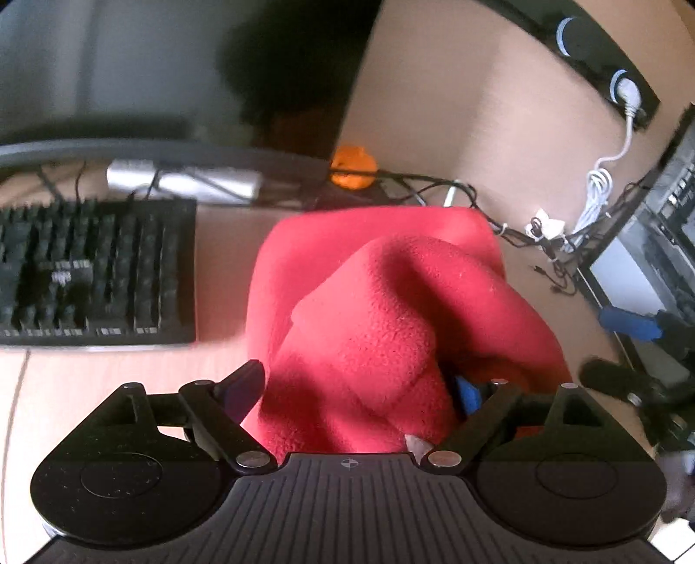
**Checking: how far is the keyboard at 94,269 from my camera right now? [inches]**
Looks like 6.6 inches.

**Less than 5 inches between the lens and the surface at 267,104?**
No.

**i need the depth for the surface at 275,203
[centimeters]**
Estimated at 31.9 centimeters.

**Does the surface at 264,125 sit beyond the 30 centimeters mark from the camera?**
No.

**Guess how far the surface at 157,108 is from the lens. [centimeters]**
Looks like 15.9 centimeters.

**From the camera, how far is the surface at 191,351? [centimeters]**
19.5 centimeters or so.

